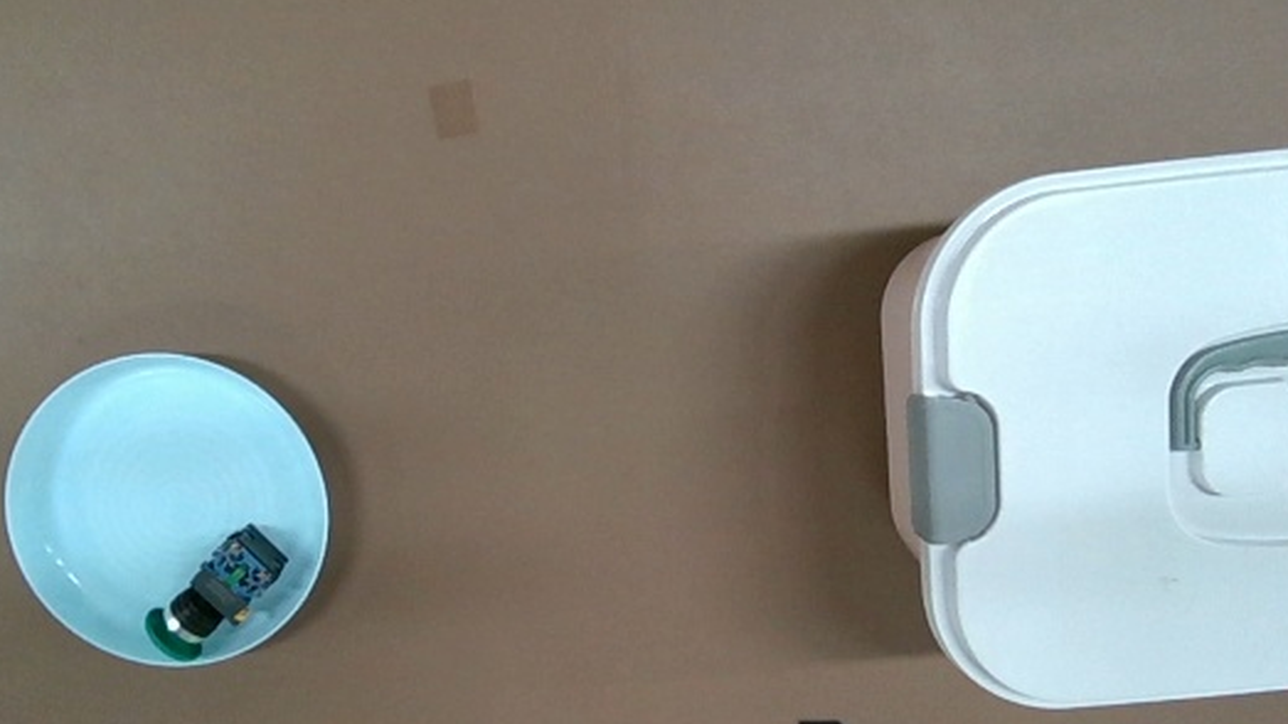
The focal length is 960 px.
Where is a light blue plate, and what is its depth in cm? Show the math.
Pixel: (156, 454)
Edge pixels: (6, 510), (326, 510)
Size in pixels = 326 - 6 = 320 px
Physical size ≈ 18.6 cm
Distance from the camera = focal length × physical size / size in pixels = 960 × 18.6 / 320 = 55.8 cm
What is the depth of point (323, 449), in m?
0.559
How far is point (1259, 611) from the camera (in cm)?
41.1
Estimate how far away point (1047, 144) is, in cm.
53.7
